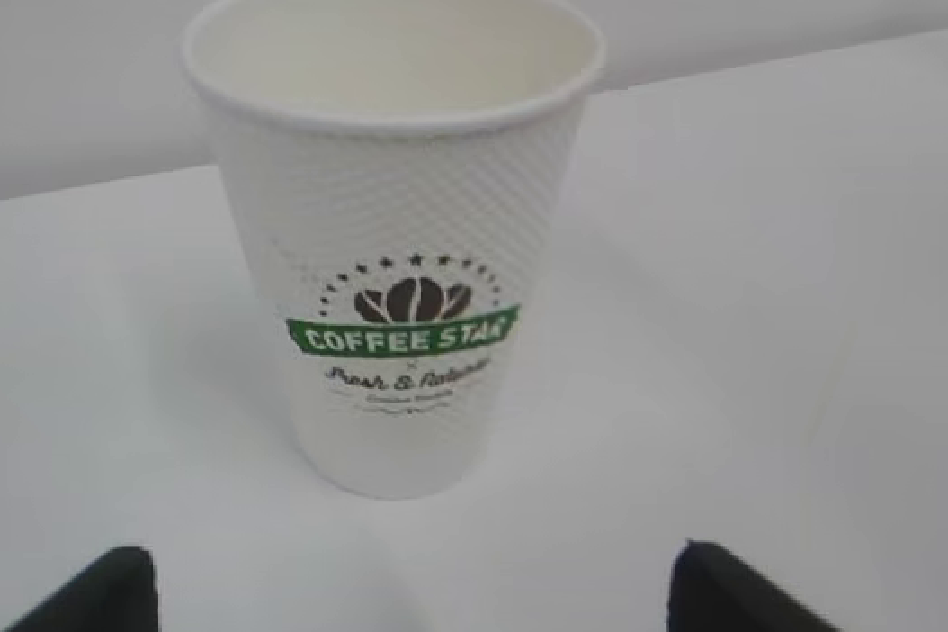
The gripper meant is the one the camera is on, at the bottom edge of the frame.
1. What is the two-direction offset between the gripper axis and the paper cup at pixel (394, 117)?
A. 0.3 centimeters to the left, 5.9 centimeters up B. 0.3 centimeters to the left, 5.9 centimeters down
A. 0.3 centimeters to the left, 5.9 centimeters up
2. What distance separates the paper cup from the camera?
A. 3.7 centimeters B. 7.8 centimeters C. 16.6 centimeters
C. 16.6 centimeters
